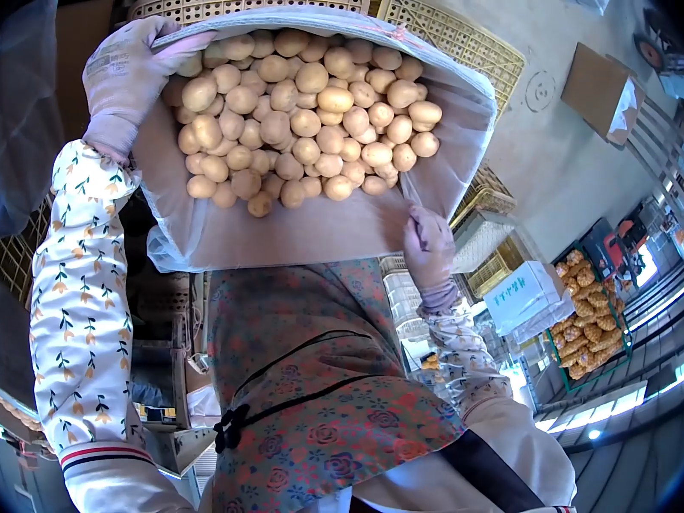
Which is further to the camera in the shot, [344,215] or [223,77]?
[344,215]

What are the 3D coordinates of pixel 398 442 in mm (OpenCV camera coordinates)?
(42, 132, 151)

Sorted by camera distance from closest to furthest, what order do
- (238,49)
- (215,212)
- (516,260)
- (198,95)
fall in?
1. (238,49)
2. (198,95)
3. (215,212)
4. (516,260)

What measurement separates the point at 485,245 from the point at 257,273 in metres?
1.194

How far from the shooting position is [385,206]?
0.502 meters

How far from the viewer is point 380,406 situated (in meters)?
0.193

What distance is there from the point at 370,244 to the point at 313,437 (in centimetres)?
32.9

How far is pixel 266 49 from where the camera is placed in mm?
263

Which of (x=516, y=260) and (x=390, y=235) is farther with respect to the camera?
(x=516, y=260)

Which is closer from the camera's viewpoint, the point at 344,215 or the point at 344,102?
the point at 344,102

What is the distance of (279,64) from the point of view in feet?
0.937

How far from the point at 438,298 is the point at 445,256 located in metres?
0.066

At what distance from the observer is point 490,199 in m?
1.096

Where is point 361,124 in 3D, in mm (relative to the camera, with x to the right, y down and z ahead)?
(32, -205, 373)

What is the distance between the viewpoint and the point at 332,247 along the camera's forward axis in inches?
16.65

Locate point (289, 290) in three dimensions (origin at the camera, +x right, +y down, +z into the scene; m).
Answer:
(-0.097, 0.063, 0.482)

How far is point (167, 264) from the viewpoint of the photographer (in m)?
0.350

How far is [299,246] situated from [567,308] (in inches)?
79.74

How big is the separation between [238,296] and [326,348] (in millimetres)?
212

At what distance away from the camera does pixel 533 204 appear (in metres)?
1.934

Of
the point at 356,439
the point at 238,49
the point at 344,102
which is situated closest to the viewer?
the point at 356,439

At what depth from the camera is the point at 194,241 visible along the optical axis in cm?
35.0

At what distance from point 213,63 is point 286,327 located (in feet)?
1.299
